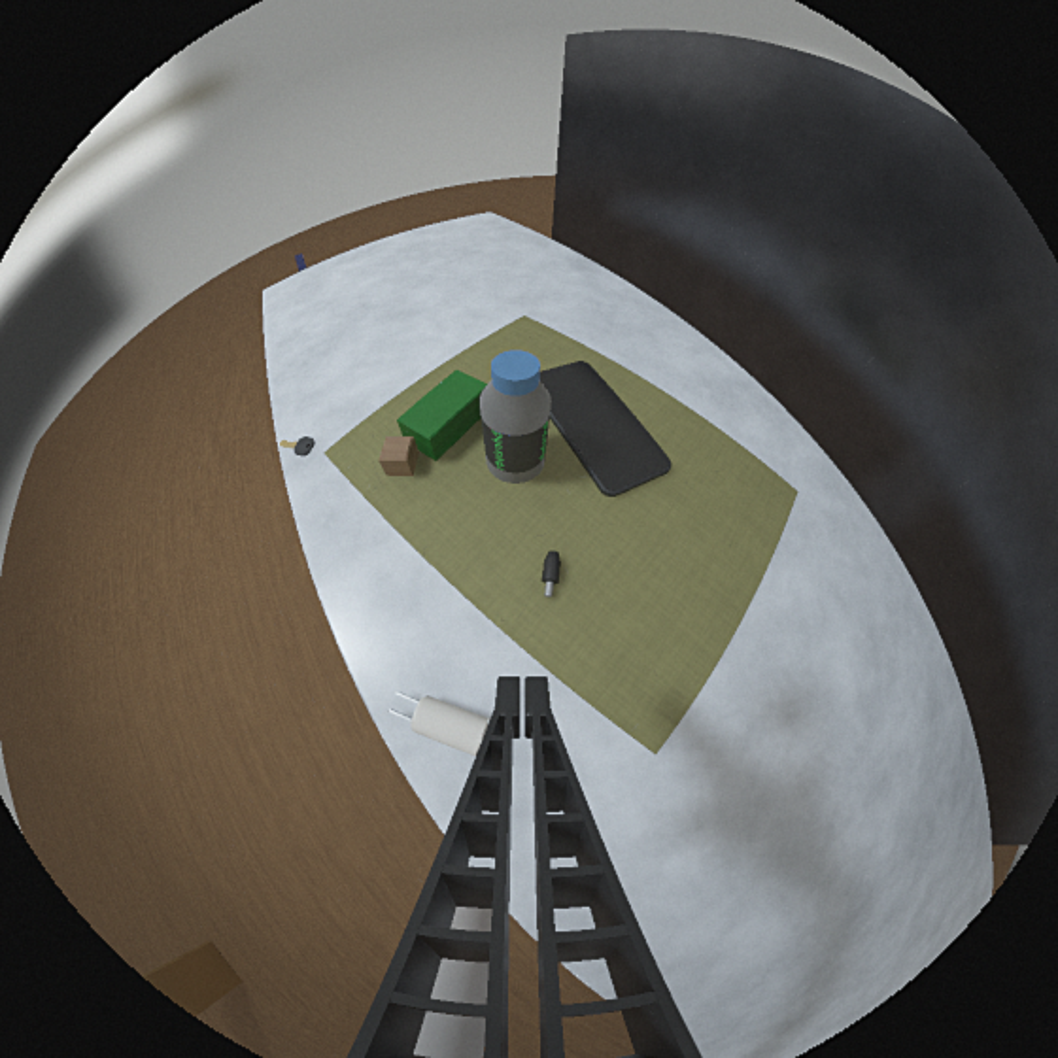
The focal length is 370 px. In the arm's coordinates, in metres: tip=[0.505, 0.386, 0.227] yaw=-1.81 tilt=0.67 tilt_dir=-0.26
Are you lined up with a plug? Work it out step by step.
Plug: at (446, 724)
Where the gripper would land if lowered straight down: (520, 690)
Offset right in the picture ≈ -0.043 m
Offset up in the picture ≈ -0.023 m
Picture right, in the arm's axes = (cos(yaw), sin(yaw)) = (cos(-1.81), sin(-1.81)) = (-0.237, -0.972)
Picture up, in the arm's axes = (-sin(yaw), cos(yaw)) = (0.972, -0.237)
Move = offset right * picture right + offset up * picture up = -0.043 * (-0.237, -0.972) + (-0.023) * (0.972, -0.237) = (-0.012, 0.047) m
New position = tip + move = (0.505, 0.386) + (-0.012, 0.047) = (0.493, 0.433) m
Length of the move = sqrt((-0.012)^2 + 0.047^2) = 0.049 m
Lined up (within 0.02 m)? 0.049 >= 0.02, so no
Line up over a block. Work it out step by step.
Block: at (399, 456)
Where the gripper would land if lowered straight down: (520, 690)
Offset right in the picture ≈ -0.094 m
Offset up in the picture ≈ 0.165 m
Picture right, in the arm's axes = (cos(yaw), sin(yaw)) = (cos(-1.81), sin(-1.81)) = (-0.237, -0.972)
Picture up, in the arm's axes = (-sin(yaw), cos(yaw)) = (0.972, -0.237)
Move = offset right * picture right + offset up * picture up = -0.094 * (-0.237, -0.972) + 0.165 * (0.972, -0.237) = (0.183, 0.052) m
New position = tip + move = (0.505, 0.386) + (0.183, 0.052) = (0.688, 0.438) m
Length of the move = sqrt(0.183^2 + 0.052^2) = 0.190 m
Already lined up (within 0.02 m)? 0.190 >= 0.02, so no
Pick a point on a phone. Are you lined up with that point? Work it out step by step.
Phone: at (601, 429)
Where the gripper would land if lowered straight down: (520, 690)
Offset right in the picture ≈ 0.069 m
Offset up in the picture ≈ 0.206 m
Picture right, in the arm's axes = (cos(yaw), sin(yaw)) = (cos(-1.81), sin(-1.81)) = (-0.237, -0.972)
Picture up, in the arm's axes = (-sin(yaw), cos(yaw)) = (0.972, -0.237)
Move = offset right * picture right + offset up * picture up = 0.069 * (-0.237, -0.972) + 0.206 * (0.972, -0.237) = (0.184, -0.116) m
New position = tip + move = (0.505, 0.386) + (0.184, -0.116) = (0.689, 0.270) m
Length of the move = sqrt(0.184^2 + (-0.116)^2) = 0.218 m
Lined up (within 0.02 m)? 0.218 >= 0.02, so no
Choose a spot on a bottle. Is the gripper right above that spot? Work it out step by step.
Bottle: at (514, 418)
Where the gripper would land if lowered straight down: (520, 690)
Offset right in the picture ≈ -0.004 m
Offset up in the picture ≈ 0.157 m
Picture right, in the arm's axes = (cos(yaw), sin(yaw)) = (cos(-1.81), sin(-1.81)) = (-0.237, -0.972)
Picture up, in the arm's axes = (-sin(yaw), cos(yaw)) = (0.972, -0.237)
Move = offset right * picture right + offset up * picture up = -0.004 * (-0.237, -0.972) + 0.157 * (0.972, -0.237) = (0.154, -0.033) m
New position = tip + move = (0.505, 0.386) + (0.154, -0.033) = (0.659, 0.353) m
Length of the move = sqrt(0.154^2 + (-0.033)^2) = 0.157 m
Lined up (within 0.02 m)? 0.157 >= 0.02, so no
